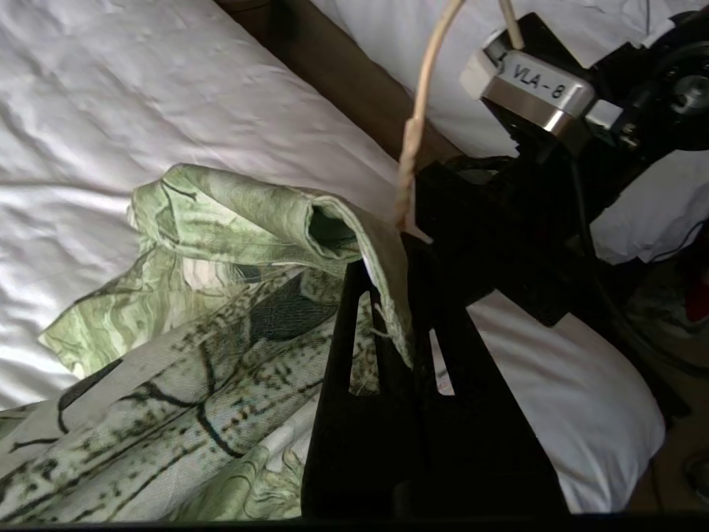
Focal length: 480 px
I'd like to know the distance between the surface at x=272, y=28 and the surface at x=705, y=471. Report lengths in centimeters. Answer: 158.9
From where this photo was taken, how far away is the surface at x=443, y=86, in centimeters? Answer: 104.8
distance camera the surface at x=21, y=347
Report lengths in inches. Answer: 15.8
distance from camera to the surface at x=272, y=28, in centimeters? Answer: 138.8
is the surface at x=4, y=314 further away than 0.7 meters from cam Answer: No.
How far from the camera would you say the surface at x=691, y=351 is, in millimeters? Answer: 1333
